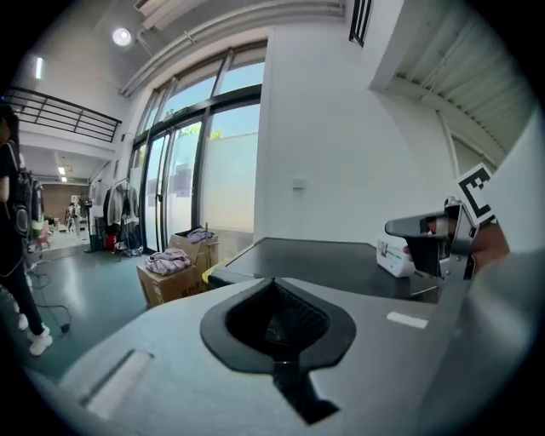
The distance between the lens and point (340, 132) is 92.6 cm.
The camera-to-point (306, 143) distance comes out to 99.3 cm.
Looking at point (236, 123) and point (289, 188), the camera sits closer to point (289, 188).
